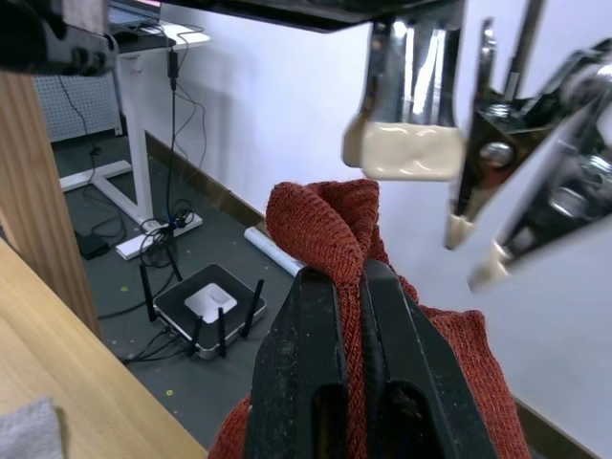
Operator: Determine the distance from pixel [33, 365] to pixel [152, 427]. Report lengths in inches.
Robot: 3.7 inches
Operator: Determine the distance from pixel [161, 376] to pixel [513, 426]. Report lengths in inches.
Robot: 35.5 inches
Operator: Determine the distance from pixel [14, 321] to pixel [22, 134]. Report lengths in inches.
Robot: 5.5 inches
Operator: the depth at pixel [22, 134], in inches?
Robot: 10.9 inches
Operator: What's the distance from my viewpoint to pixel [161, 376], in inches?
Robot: 33.1 inches
